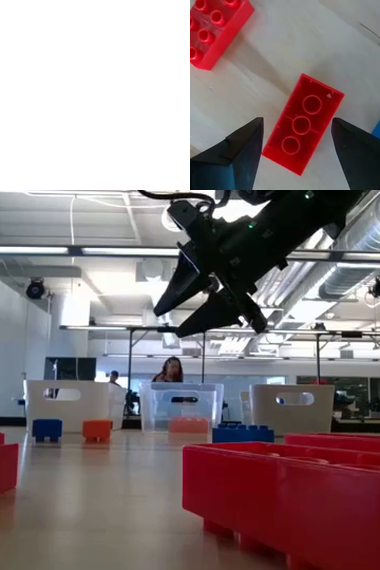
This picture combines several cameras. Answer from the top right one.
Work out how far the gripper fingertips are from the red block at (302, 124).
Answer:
Roughly 0.6 centimetres.
